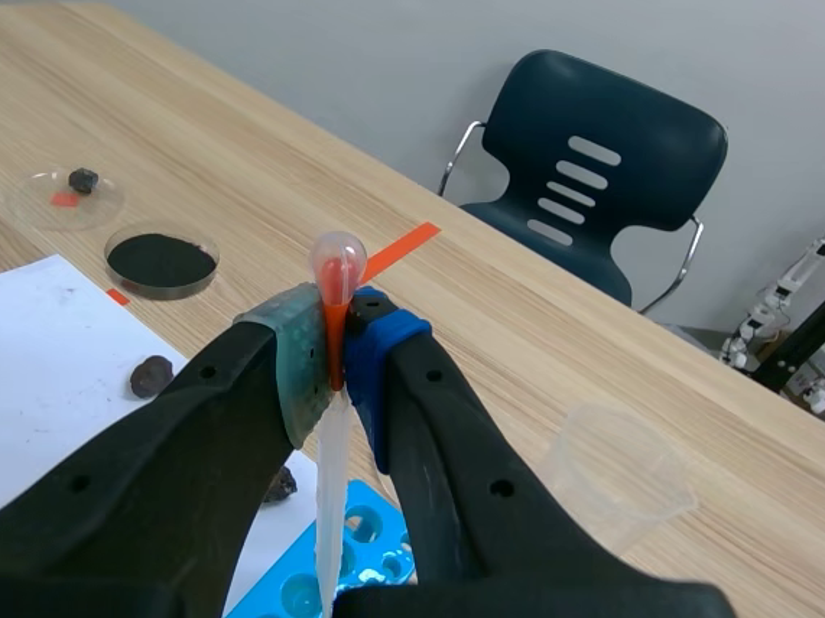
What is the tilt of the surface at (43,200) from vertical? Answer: Approx. 90°
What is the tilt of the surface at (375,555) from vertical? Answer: Approx. 86°
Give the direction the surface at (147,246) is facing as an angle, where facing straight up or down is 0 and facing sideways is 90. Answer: Approx. 3°
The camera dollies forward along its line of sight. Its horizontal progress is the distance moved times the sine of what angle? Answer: Approx. 51°
